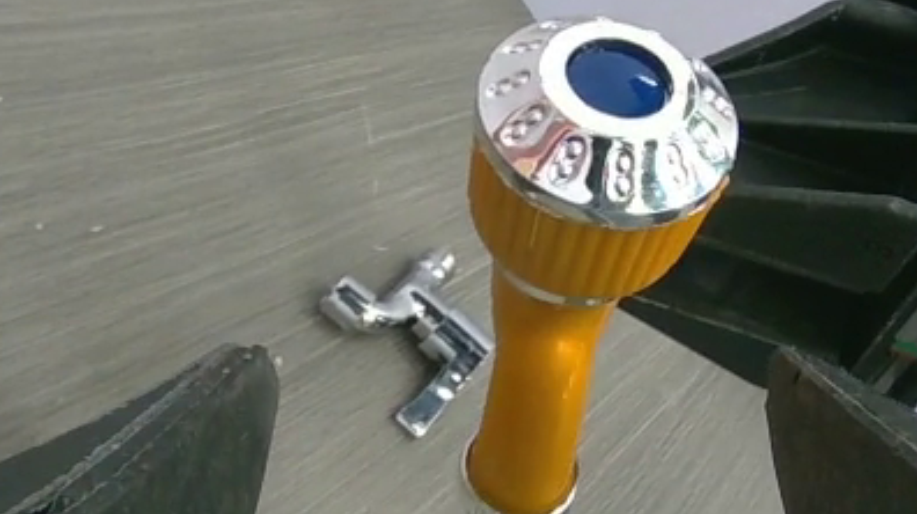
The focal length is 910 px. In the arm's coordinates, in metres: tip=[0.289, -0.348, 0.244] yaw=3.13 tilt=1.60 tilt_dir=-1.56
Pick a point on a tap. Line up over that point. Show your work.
Tap: at (552, 341)
Where the gripper would land: (521, 375)
Offset right in the picture ~ 0.003 m
Offset up in the picture ~ 0.006 m
Picture right, in the arm's axes = (cos(yaw), sin(yaw)) = (cos(3.13), sin(3.13)) = (-1.000, 0.012)
Picture up, in the arm's axes = (-sin(yaw), cos(yaw)) = (-0.012, -1.000)
Move = offset right * picture right + offset up * picture up = 0.003 * (-1.000, 0.012) + 0.006 * (-0.012, -1.000) = (-0.003, -0.006) m
Target = tip + move = (0.289, -0.348) + (-0.003, -0.006) = (0.286, -0.354) m
Length of the move = sqrt((-0.003)**2 + (-0.006)**2) = 0.007 m
Lined up already (within 0.02 m)? 0.007 < 0.02, so yes
